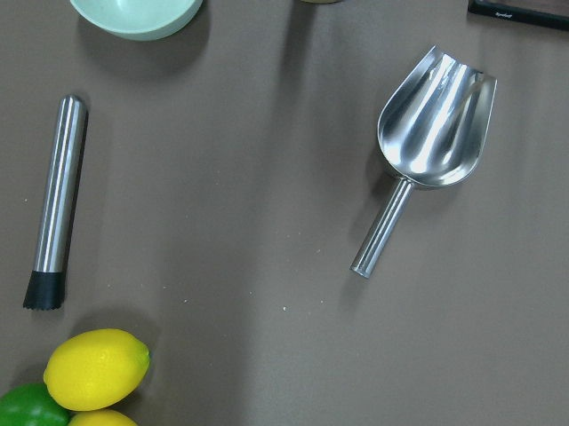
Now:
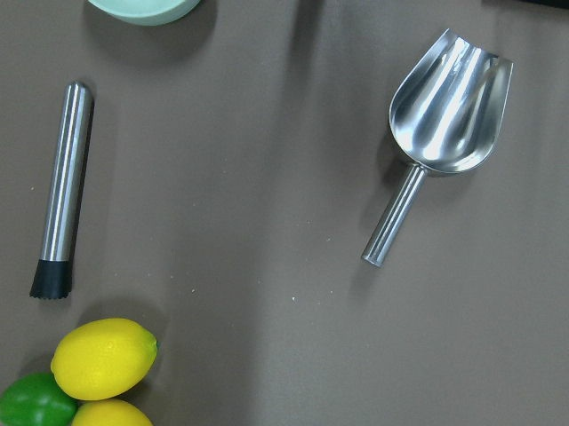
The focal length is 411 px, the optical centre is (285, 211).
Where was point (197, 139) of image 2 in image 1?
[190, 152]
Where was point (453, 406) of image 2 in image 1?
[441, 413]
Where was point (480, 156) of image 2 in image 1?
[465, 170]
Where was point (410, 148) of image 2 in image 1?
[397, 162]
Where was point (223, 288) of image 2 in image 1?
[215, 299]
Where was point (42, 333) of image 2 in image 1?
[35, 343]
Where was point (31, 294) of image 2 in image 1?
[24, 305]
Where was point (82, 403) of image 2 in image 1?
[74, 413]
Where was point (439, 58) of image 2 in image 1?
[427, 73]
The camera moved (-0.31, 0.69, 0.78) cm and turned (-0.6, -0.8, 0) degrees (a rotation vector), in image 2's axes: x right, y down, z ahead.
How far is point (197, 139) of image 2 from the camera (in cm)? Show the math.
In image 1: (190, 152)
Lens distortion: small
With the camera's turn undone = (190, 152) rotated by (0.6, 0.8, 0) degrees = (196, 148)
Disparity in y = 148 - 139 = 9 px, too small to triangulate
Depth ≈ 40.4 cm
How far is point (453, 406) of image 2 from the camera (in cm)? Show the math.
In image 1: (441, 413)
Lens distortion: small
With the camera's turn undone = (441, 413) rotated by (0.6, 0.8, 0) degrees = (447, 409)
Disparity in x = 447 - 453 = -6 px, too small to triangulate
Depth ≈ 38.6 cm
